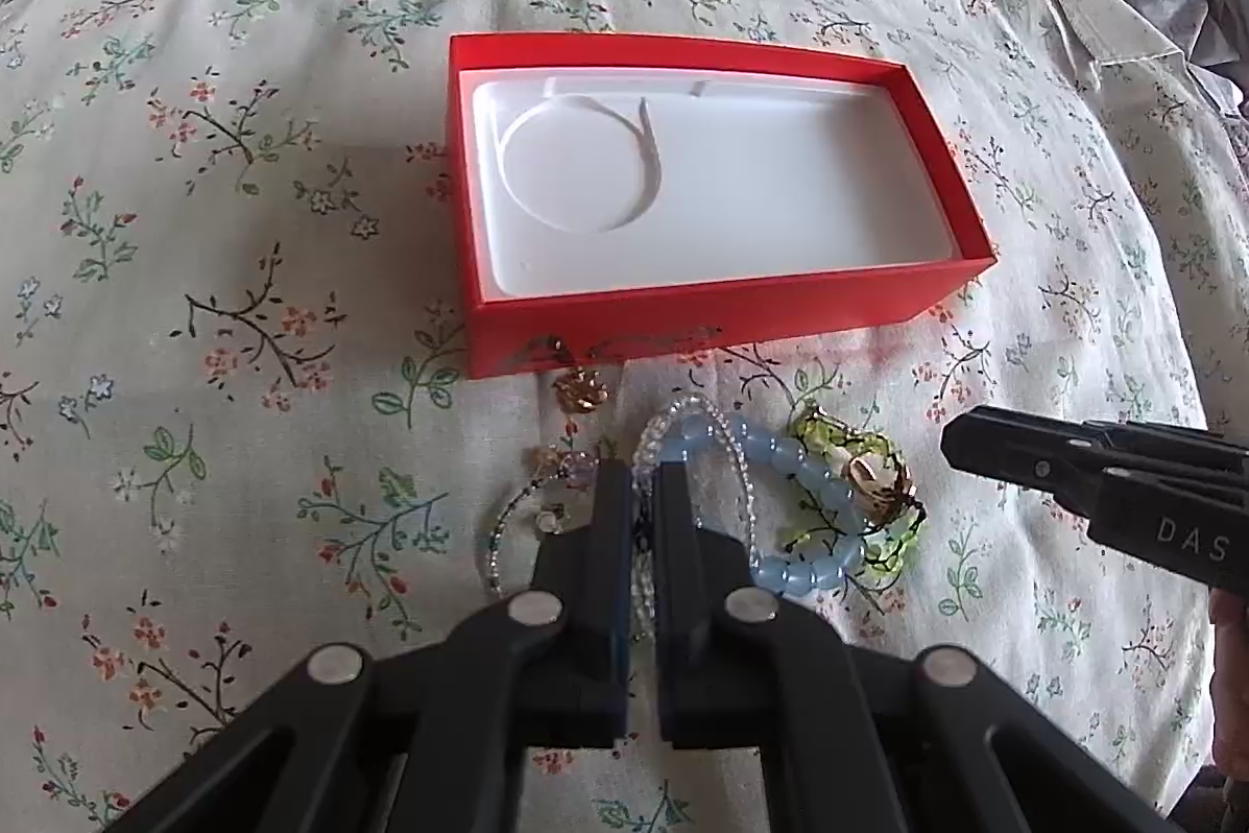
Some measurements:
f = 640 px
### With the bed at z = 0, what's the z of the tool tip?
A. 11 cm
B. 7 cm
B

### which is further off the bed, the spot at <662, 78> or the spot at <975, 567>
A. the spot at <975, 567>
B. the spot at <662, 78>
B

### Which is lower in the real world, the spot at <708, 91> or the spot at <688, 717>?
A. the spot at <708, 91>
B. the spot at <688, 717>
A

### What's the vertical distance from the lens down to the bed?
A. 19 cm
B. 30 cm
A

